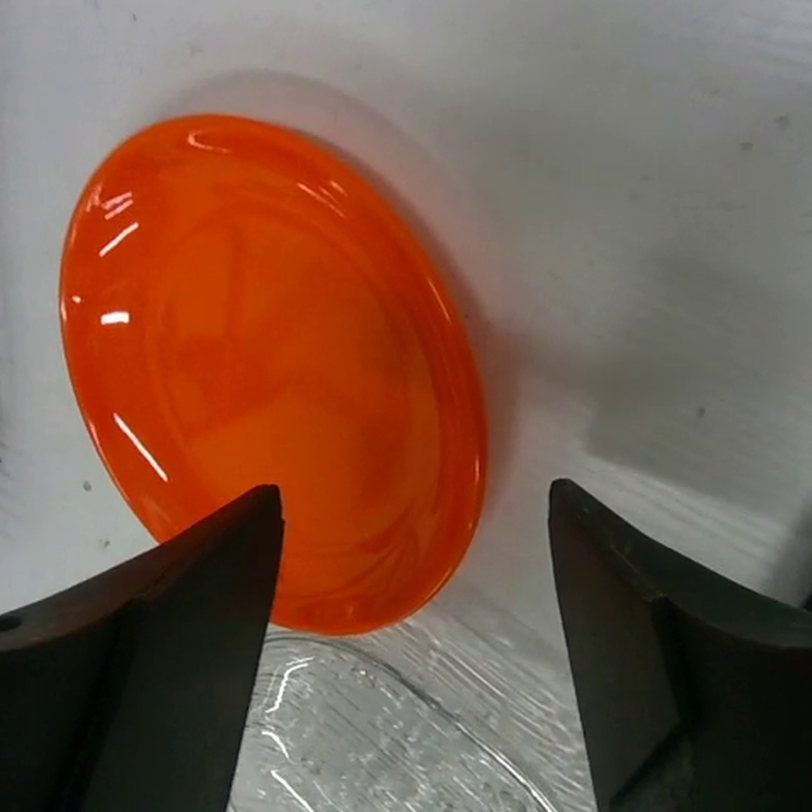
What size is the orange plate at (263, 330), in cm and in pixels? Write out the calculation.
Real size ≈ 15.0 cm
Edges: (166, 122), (381, 624)
Apparent size = √((381 - 166)² + (624 - 122)²) = 546 px
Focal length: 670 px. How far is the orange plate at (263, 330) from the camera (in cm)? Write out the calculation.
Depth = focal length × real size / apparent size = 670 × 15.0 / 546 = 18.4 cm
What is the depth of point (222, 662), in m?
0.107
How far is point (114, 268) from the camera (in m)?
0.201
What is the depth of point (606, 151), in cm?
13.6
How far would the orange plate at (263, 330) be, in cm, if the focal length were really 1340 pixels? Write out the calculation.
Depth = focal length × real size / apparent size = 1340 × 15.0 / 546 = 36.8 cm
